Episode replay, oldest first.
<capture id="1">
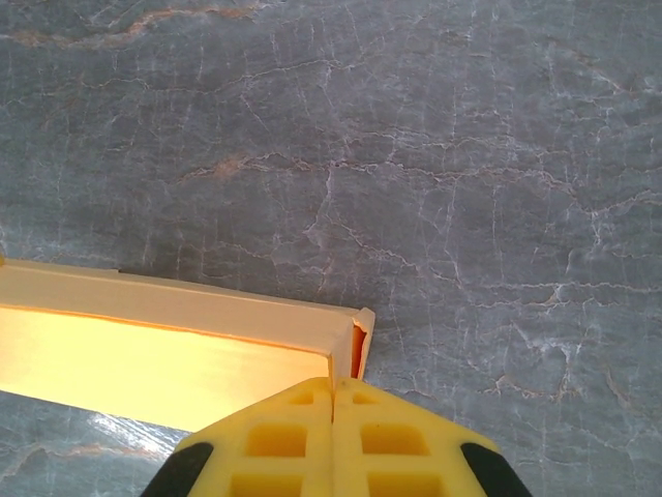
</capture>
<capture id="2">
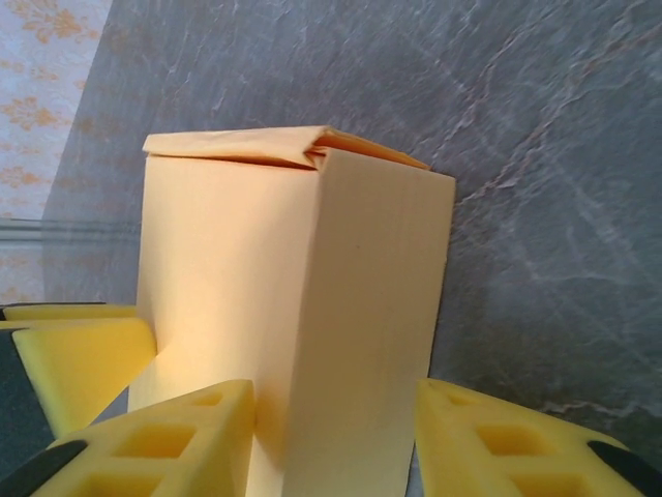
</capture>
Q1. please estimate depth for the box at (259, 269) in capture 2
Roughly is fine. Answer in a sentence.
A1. The box at (259, 269) in capture 2 lies at roughly 9 centimeters from the camera.

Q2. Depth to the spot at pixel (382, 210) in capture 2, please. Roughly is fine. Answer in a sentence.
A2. The camera is separated from the spot at pixel (382, 210) in capture 2 by 9 centimeters.

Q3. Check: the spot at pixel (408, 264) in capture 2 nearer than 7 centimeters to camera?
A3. no

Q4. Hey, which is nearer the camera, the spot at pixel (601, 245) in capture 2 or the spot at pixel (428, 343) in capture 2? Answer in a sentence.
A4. Of the spot at pixel (601, 245) in capture 2 and the spot at pixel (428, 343) in capture 2, the shallower in depth is the spot at pixel (601, 245) in capture 2.

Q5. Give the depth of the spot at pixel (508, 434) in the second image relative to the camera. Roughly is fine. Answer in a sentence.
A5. Seen from the camera, the spot at pixel (508, 434) in the second image lies at a depth of 7 centimeters.

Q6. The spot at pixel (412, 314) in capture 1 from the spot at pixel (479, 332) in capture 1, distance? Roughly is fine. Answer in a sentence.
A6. The distance separating the spot at pixel (412, 314) in capture 1 and the spot at pixel (479, 332) in capture 1 is roughly 4 centimeters.

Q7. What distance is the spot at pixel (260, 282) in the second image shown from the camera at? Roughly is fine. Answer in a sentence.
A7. The estimated depth of the spot at pixel (260, 282) in the second image shown from the camera is 9 centimeters.

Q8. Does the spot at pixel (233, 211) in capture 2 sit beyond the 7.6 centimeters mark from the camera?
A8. yes

